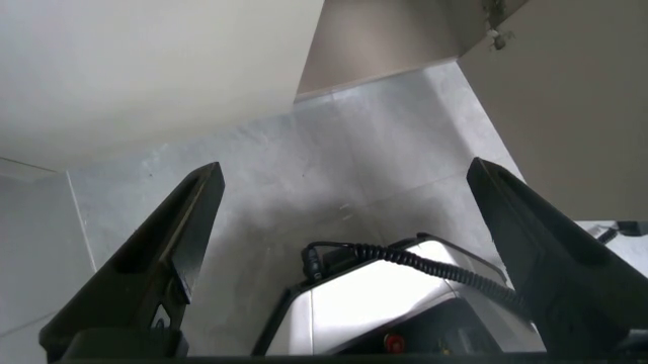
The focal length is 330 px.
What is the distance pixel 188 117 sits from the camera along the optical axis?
0.472m

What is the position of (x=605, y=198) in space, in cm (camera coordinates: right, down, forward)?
(45.5, 2.3, 52.5)

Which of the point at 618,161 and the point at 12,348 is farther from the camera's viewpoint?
the point at 618,161

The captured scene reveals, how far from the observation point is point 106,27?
0.244 meters

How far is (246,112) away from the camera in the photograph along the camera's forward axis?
54.0cm

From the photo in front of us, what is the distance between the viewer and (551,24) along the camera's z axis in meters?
0.480

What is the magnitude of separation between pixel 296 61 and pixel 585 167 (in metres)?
0.493

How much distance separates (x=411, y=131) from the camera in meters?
0.766

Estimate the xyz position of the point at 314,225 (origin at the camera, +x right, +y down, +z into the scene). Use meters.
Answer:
(-0.021, 0.087, 0.700)

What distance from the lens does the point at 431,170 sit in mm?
766

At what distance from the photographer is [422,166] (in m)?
0.763

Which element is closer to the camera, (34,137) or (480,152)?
(34,137)

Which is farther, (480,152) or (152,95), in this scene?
(480,152)

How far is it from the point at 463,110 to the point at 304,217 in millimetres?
466

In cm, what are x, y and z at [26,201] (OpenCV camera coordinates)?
(-43.5, 2.5, 47.3)

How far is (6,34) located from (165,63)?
117 mm

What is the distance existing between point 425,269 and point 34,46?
1.592 feet

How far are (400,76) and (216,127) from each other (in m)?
0.452

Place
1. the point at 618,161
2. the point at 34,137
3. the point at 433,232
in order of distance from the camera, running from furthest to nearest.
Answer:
1. the point at 433,232
2. the point at 618,161
3. the point at 34,137

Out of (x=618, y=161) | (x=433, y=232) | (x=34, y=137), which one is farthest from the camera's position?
(x=433, y=232)

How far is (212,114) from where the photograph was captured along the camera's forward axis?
495 mm

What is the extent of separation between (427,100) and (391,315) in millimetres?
522

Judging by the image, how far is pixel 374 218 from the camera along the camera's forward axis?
72.8 centimetres
